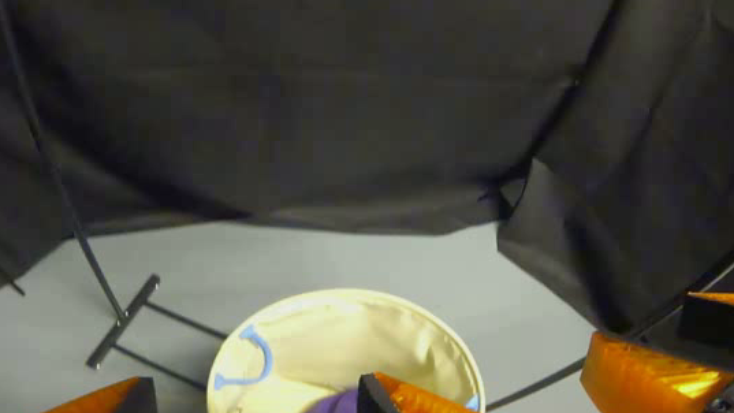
distance from camera to the point at (608,171) (centimeters) ... 54.9
the point at (29,397) depth from viewpoint (centimeters) ... 31.6
the point at (259,278) distance from viewpoint (centimeters) ... 50.9
